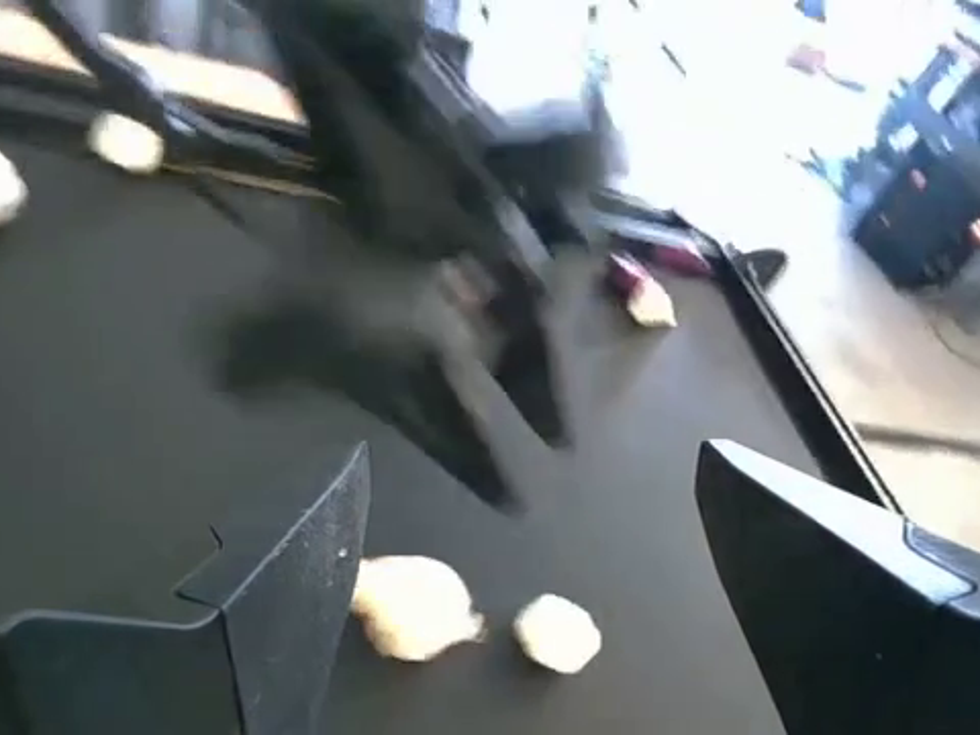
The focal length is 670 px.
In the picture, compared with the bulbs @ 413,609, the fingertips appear higher.
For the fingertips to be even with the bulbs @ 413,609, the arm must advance 142 mm.
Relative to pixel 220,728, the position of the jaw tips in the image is higher.
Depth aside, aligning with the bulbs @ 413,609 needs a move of 42 mm left and 148 mm down.
